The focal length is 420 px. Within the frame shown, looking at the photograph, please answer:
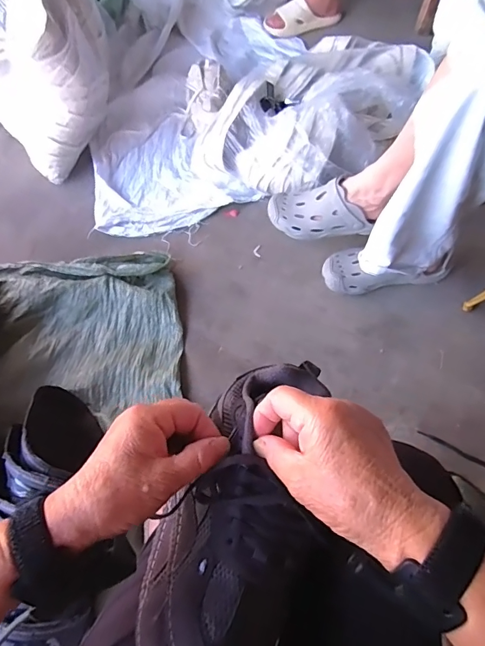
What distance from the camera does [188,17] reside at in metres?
1.468

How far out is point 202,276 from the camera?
95.5 cm

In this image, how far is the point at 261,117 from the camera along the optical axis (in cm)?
97.0

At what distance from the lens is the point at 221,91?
3.881 feet

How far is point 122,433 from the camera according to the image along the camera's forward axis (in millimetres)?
285

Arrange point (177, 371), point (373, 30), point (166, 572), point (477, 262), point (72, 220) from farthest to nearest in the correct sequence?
point (373, 30), point (72, 220), point (477, 262), point (177, 371), point (166, 572)

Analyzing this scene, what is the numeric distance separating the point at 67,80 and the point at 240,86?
41.9 centimetres

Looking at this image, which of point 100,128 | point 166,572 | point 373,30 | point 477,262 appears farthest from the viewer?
point 373,30

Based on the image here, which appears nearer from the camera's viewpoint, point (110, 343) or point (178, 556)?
point (178, 556)

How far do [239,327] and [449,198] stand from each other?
46.6cm

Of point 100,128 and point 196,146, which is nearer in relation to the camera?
point 196,146

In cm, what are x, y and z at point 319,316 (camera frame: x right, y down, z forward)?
(16.7, -1.3, 91.0)

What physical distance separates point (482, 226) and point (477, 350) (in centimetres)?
38.0

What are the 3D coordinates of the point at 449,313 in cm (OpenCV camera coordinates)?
(43.9, -2.0, 89.4)

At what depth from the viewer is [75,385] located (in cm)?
82.8

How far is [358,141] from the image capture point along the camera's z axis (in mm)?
936

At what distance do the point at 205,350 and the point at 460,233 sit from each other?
0.677 metres

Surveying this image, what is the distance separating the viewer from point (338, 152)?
3.145 feet

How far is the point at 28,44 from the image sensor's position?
3.135ft

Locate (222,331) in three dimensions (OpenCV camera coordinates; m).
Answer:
(-0.042, 0.018, 0.897)

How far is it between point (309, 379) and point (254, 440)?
0.285 feet

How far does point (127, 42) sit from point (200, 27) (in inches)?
10.14

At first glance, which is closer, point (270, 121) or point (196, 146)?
point (270, 121)
